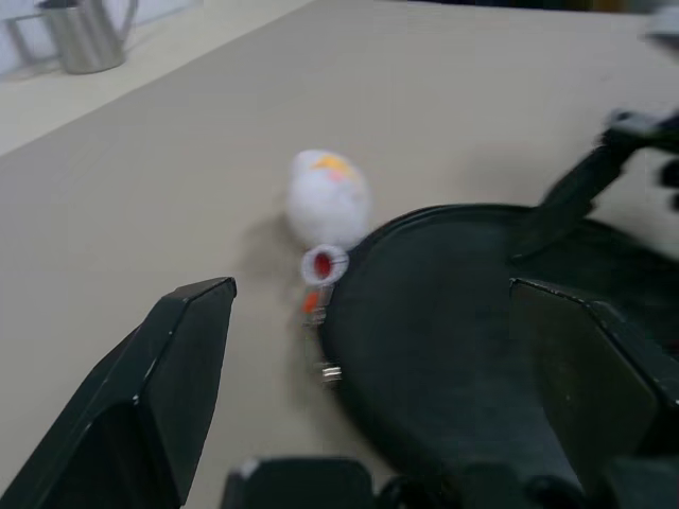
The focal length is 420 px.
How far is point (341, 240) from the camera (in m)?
0.220
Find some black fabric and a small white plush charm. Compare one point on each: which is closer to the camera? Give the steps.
Black fabric: at (437, 386), depth ≈ 17.2 cm
Small white plush charm: at (329, 193), depth ≈ 20.9 cm
Depths: 17.2 < 20.9
Closer: black fabric
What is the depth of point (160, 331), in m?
0.069
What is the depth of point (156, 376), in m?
0.062
